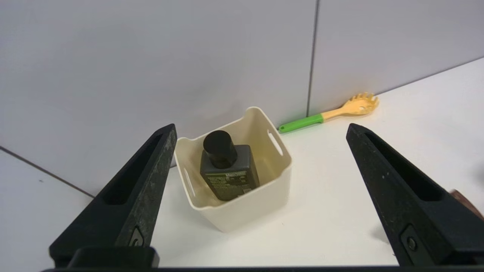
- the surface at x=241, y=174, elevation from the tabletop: 9.6 centimetres
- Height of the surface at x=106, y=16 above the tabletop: 26.3 centimetres
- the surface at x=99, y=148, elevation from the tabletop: 10.2 centimetres
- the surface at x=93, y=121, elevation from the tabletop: 15.1 centimetres
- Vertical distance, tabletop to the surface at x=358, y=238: 0.0 centimetres
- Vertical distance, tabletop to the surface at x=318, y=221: 0.0 centimetres
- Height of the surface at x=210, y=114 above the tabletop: 9.2 centimetres
